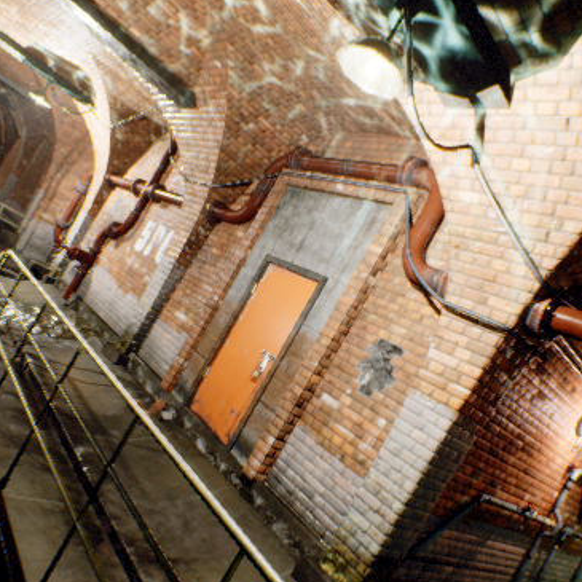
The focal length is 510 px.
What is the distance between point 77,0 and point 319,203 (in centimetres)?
371

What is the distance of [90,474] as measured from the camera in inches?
182

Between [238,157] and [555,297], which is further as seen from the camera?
[238,157]

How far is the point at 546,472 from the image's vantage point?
5711 millimetres

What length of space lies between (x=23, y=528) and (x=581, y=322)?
4.22 m

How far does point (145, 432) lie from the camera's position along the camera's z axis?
5.98m

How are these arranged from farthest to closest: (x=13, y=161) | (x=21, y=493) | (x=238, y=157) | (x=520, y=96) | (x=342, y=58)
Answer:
(x=13, y=161) > (x=238, y=157) > (x=21, y=493) > (x=520, y=96) > (x=342, y=58)

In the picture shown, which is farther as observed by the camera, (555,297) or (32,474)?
(32,474)

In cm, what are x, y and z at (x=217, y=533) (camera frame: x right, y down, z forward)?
(-66, 220, 444)

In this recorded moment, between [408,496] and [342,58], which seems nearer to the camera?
[342,58]

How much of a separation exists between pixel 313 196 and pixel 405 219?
1.74m

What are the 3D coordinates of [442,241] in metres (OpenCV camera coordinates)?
(1.46, -0.45, 4.94)

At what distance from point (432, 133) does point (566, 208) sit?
4.25 ft

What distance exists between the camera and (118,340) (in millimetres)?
8238

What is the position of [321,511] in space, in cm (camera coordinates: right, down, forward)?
(28, 201, 448)

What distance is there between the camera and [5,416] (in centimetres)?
514

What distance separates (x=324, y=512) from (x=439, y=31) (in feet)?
12.6

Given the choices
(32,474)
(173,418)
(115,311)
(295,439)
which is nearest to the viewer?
(32,474)

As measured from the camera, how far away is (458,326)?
13.4ft

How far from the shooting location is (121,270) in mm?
9801

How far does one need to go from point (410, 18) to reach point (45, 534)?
430cm

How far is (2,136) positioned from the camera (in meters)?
23.4

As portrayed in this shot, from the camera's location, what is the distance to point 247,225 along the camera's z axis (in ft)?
24.4
